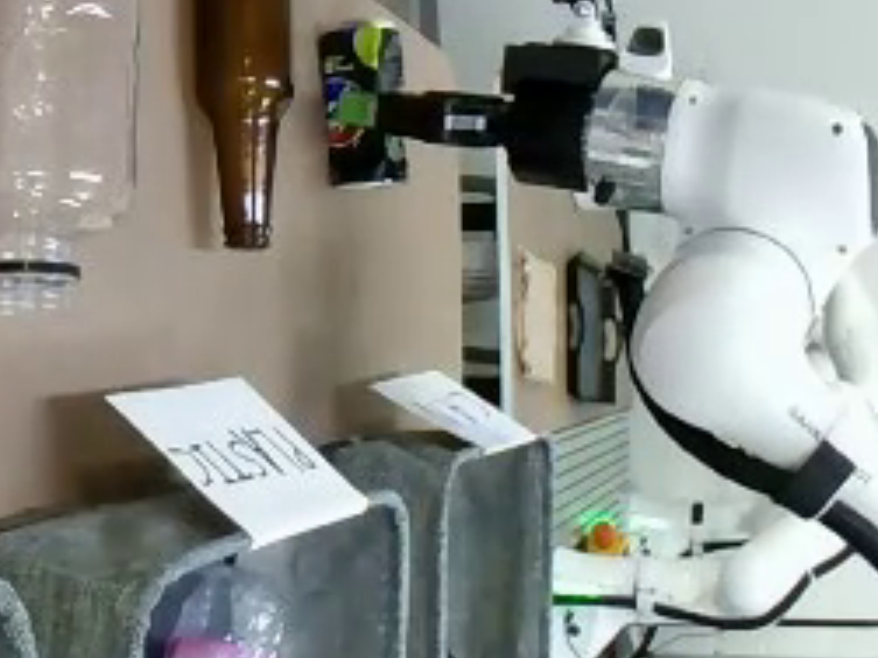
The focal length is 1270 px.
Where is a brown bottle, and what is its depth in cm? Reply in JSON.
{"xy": [246, 82], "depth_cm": 65.9}
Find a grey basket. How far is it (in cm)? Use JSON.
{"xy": [99, 575], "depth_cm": 47.3}
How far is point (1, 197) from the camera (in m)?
0.481
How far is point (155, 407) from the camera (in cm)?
57.1
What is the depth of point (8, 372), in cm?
54.1
